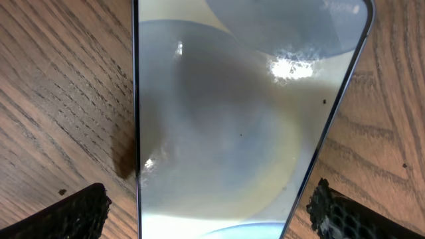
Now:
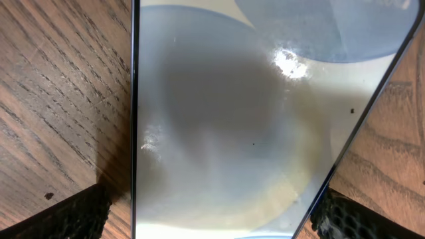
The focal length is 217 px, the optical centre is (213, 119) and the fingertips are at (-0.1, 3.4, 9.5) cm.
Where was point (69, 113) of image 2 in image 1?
[77, 115]
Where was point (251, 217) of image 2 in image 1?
[245, 205]
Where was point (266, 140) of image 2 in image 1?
[253, 132]
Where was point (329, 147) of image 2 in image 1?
[309, 136]
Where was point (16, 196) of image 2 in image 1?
[34, 193]
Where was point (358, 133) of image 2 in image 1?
[333, 122]
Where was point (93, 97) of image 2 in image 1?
[97, 100]
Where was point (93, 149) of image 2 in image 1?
[99, 147]
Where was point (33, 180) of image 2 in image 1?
[48, 178]
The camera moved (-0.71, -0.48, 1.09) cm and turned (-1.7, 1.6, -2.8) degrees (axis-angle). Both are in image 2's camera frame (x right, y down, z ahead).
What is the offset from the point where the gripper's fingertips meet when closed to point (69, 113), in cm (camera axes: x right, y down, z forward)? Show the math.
Match in image 1: (77, 115)
Lens distortion: small
Corrected for the turn = (77, 115) rotated by (1.7, -1.6, 2.8) degrees = (69, 102)
Parallax in y = 102 − 113 = -11 px
Pixels from centre = 102 − 119 = -17 px
Depth = (focal length × move down − pixels from centre × move ahead) / parallax = (217 × (-0.48) − (-17) × 1.09) / (-11) = (-104.16 − (-18.53)) / (-11) = -85.63 / (-11) = 7.8 cm
Right of the camera = (x − centre x) × depth / focal length = (69 − 213) × 7.8 / 217 = -5.2 cm
Down from the camera = (y − centre y) × depth / focal length = (113 − 119) × 7.8 / 217 = -0.2 cm
Offset = (right, down, depth) − fingertips = (-5.2, -0.2, 7.8) − (-0.1, 3.4, 9.5) = (-5.1, -3.6, -1.7) cm
Between the fingers? no
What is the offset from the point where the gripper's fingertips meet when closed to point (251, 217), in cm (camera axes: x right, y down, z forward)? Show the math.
Match in image 1: (245, 205)
Lens distortion: small
Corrected for the turn = (245, 205) rotated by (1.7, -1.6, 2.8) degrees = (234, 199)
Parallax in y = 199 − 217 = -18 px
Pixels from centre = 199 − 119 = 80 px
Depth = (focal length × move down − pixels from centre × move ahead) / parallax = (217 × (-0.48) − 80 × 1.09) / (-18) = (-104.16 − 87.2) / (-18) = -191.36 / (-18) = 10.6 cm
Right of the camera = (x − centre x) × depth / focal length = (251 − 213) × 10.6 / 217 = 1.9 cm
Down from the camera = (y − centre y) × depth / focal length = (217 − 119) × 10.6 / 217 = 4.8 cm
Offset = (right, down, depth) − fingertips = (1.9, 4.8, 10.6) − (-0.1, 3.4, 9.5) = (2.0, 1.4, 1.1) cm
Between the fingers? maybe
